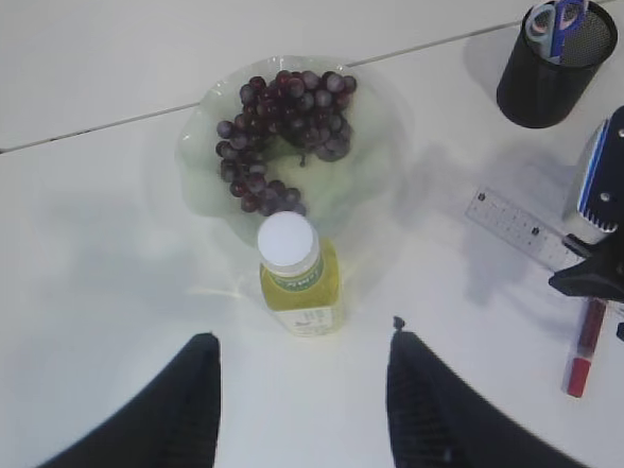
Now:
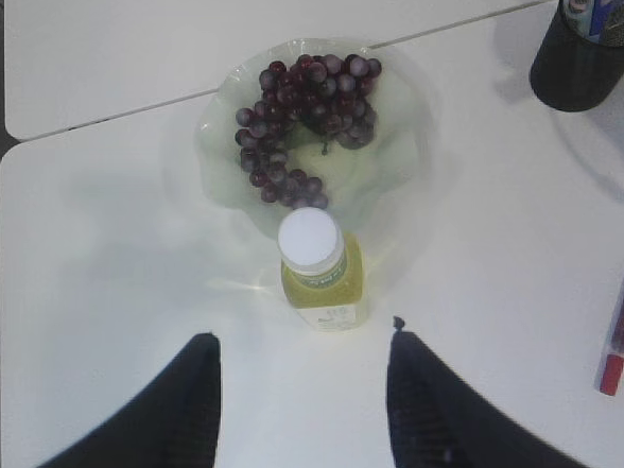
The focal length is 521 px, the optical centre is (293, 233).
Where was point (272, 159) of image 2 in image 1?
[251, 170]
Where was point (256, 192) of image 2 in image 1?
[236, 202]
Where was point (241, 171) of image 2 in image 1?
[221, 181]
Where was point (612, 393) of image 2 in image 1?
[579, 394]
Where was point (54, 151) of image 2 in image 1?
[35, 161]
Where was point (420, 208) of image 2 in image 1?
[394, 218]
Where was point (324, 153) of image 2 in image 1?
[302, 165]
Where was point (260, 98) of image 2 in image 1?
[240, 111]
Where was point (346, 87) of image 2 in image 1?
[323, 102]
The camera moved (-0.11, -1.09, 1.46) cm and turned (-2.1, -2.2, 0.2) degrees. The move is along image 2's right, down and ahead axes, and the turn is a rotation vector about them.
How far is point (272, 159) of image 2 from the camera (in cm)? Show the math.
Match in image 1: (251, 170)
Lens distortion: small
With the camera's turn undone = (251, 170) rotated by (2.1, 2.2, -0.2) degrees = (271, 151)
Shift in y = 151 − 159 = -8 px, too small to triangulate
Depth ≈ 53.1 cm
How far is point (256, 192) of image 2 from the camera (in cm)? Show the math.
Match in image 1: (236, 202)
Lens distortion: small
With the camera's turn undone = (236, 202) rotated by (2.1, 2.2, -0.2) degrees = (256, 183)
Shift in y = 183 − 192 = -9 px, too small to triangulate
Depth ≈ 54.3 cm
